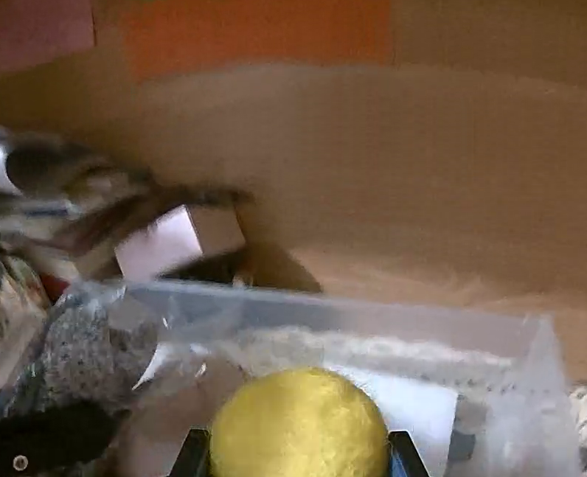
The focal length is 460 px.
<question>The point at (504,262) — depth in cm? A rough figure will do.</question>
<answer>31cm</answer>
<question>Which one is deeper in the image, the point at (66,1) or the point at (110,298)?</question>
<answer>the point at (66,1)</answer>
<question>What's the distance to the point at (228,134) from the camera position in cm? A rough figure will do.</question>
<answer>34cm</answer>
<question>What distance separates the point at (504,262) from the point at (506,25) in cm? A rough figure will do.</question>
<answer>17cm</answer>
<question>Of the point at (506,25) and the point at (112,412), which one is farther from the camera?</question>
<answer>the point at (506,25)</answer>
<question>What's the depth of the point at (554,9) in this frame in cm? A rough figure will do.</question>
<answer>23cm</answer>
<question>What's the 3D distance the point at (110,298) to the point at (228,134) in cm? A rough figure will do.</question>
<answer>21cm</answer>
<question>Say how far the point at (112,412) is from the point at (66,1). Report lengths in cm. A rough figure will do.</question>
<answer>36cm</answer>
